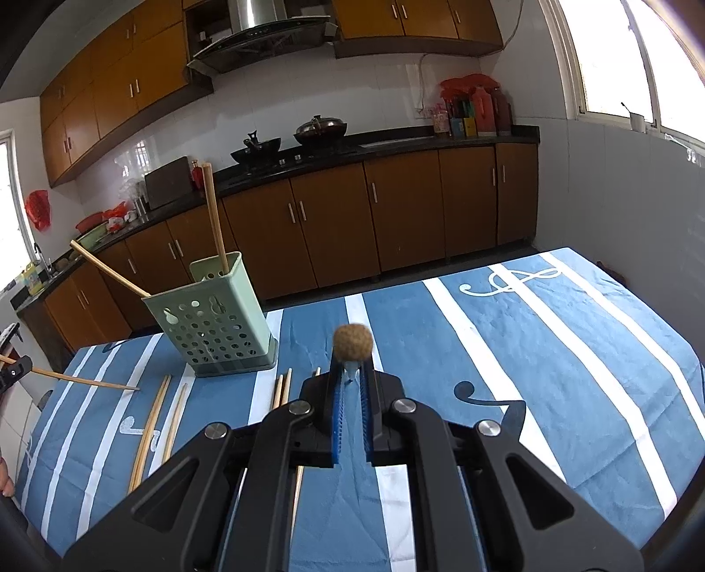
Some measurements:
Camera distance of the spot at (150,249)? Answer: around 1.32 meters
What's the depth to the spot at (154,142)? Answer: around 1.46 meters
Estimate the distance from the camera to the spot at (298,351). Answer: around 0.35 meters
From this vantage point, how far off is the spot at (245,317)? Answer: around 0.29 meters
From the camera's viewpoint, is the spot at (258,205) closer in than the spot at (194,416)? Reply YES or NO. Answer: NO
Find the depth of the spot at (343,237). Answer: around 1.48 meters
